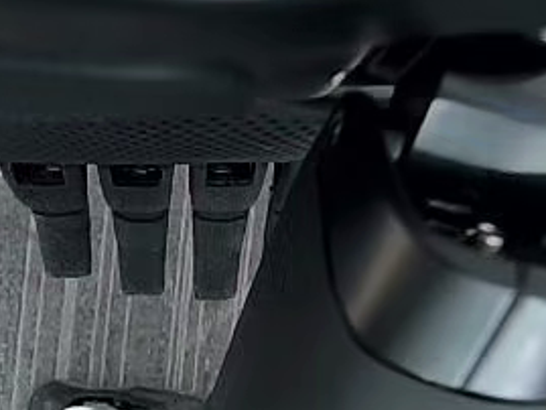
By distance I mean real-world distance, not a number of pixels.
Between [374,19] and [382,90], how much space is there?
11 mm

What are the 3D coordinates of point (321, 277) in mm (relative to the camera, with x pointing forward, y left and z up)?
(66, -5, -8)

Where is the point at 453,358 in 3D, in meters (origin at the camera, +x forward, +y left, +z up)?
(0.064, -0.018, -0.016)

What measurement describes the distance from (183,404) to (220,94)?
1.867 ft

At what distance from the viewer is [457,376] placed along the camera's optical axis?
0.213 ft

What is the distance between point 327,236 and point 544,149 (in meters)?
0.023

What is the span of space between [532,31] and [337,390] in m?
0.040

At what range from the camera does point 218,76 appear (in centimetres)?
6.7

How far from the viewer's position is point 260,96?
0.236 feet

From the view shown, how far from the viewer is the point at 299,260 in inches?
2.72

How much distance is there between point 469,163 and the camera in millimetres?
68

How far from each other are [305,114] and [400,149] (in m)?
0.019

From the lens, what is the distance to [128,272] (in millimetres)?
186

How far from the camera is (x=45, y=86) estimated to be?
0.065 m

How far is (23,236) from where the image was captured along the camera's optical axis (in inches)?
22.55

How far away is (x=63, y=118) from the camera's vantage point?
0.245 feet

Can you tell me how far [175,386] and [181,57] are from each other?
591 mm

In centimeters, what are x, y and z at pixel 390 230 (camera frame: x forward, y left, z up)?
(6.3, -1.1, -0.3)
